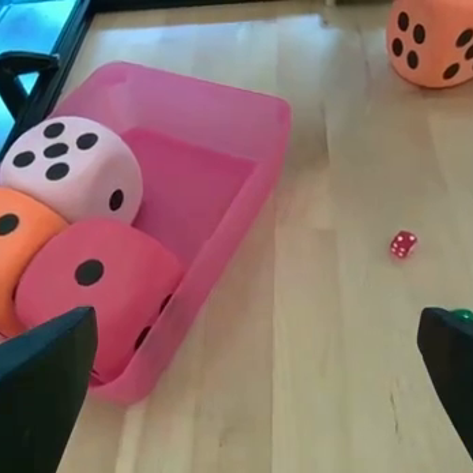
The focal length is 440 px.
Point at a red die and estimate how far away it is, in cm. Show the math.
Pixel: (104, 267)
Edge pixels: (39, 250), (151, 326)
Apparent size = √((151 − 39)² + (326 − 250)²) = 135 px
True size ≈ 8.0 cm
Depth = focal length × true size ÷ apparent size = 440 × 8.0 ÷ 135 = 26.1 cm
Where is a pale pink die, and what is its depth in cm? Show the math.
Pixel: (70, 165)
Edge pixels: (19, 137), (139, 203)
Apparent size = √((139 − 19)² + (203 − 137)²) = 137 px
True size ≈ 9.6 cm
Depth = focal length × true size ÷ apparent size = 440 × 9.6 ÷ 137 = 30.8 cm
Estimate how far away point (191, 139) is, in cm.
40.6
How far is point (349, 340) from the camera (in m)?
0.301
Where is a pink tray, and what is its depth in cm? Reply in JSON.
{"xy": [203, 130], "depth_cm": 39.5}
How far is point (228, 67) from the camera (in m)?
0.485
